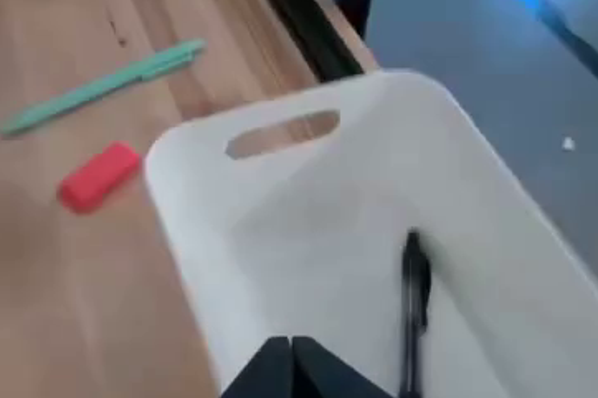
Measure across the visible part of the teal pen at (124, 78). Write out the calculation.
Real size ≈ 14.4 cm
Edges: (1, 129), (204, 46)
Size in the image = sqrt((204 - 1)^2 + (129 - 46)^2) = 219 px
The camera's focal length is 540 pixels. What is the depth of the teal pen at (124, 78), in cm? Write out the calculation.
Depth = focal length * real size / size in the image = 540 * 14.4 / 219 = 35.5 cm
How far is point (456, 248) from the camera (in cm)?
25.9
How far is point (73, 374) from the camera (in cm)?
25.4
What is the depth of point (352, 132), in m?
0.262
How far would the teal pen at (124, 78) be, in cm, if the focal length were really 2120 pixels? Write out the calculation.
Depth = focal length * real size / size in the image = 2120 * 14.4 / 219 = 139.4 cm
